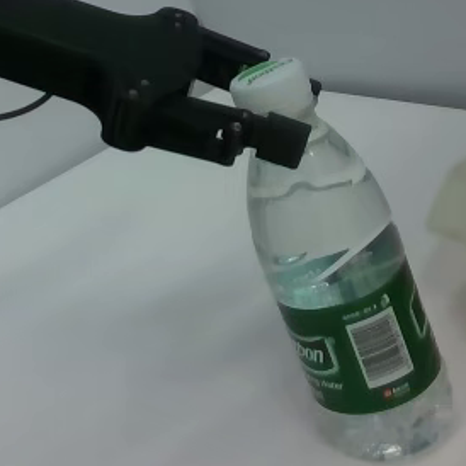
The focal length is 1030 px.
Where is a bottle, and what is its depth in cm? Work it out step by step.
Position in the image: (329, 244)
Edge pixels: (262, 63), (405, 455)
Size in the image = sqrt((405 - 262)^2 + (455 - 63)^2) = 417 px
Actual size ≈ 18.0 cm
Depth = focal length * actual size / size in the image = 1030 * 18.0 / 417 = 44.5 cm
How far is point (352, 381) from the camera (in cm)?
42.8
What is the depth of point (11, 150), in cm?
96.5
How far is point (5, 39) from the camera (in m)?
0.410
